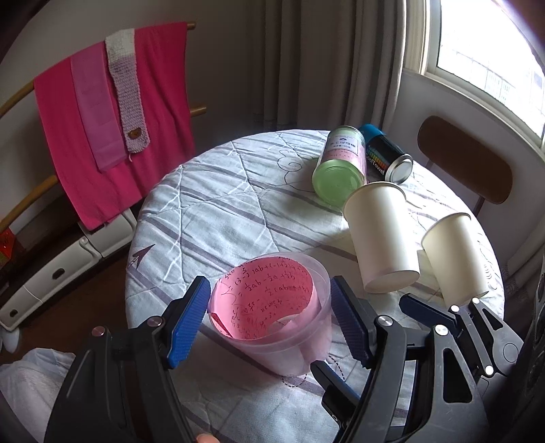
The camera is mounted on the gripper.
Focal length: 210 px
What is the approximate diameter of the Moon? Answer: About 3,474 kilometres
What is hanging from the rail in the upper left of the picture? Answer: Pink towels or cloths
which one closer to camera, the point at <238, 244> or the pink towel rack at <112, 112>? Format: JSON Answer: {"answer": "point at <238, 244>"}
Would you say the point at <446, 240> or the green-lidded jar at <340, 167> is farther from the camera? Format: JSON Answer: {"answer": "green-lidded jar at <340, 167>"}
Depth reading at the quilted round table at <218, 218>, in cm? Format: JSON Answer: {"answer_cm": 23.7}
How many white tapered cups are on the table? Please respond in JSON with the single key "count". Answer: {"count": 2}
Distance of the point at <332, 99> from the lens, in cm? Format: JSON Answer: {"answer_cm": 79.5}
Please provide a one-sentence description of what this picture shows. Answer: A black gripper with blue-tipped fingers is positioned around a pink container on a cloth-covered round table, with other containers nearby and a room with a window in the background.
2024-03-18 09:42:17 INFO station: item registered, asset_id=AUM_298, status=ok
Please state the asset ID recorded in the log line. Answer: AUM_298
